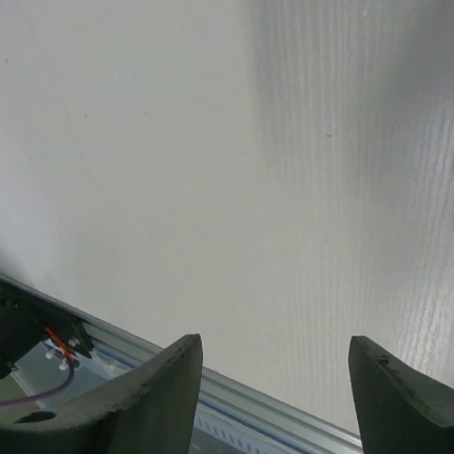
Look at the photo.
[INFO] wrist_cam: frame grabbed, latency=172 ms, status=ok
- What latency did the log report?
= 172 ms
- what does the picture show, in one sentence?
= A wrist-camera view of a nearly empty pale surface edged by a metal rail, with two dark gripper fingers at the bottom.
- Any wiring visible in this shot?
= Yes, there are some wires at the lower left.
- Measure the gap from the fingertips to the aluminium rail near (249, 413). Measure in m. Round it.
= 0.33
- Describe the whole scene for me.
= A mostly bare, pale grey-white surface fills the view, with faint streaks on the right and a few small dark specks. A silvery metal rail runs diagonally across the lower left, with a black part and some red and purple wiring at the left edge. Two dark gripper fingers poke in from the bottom.
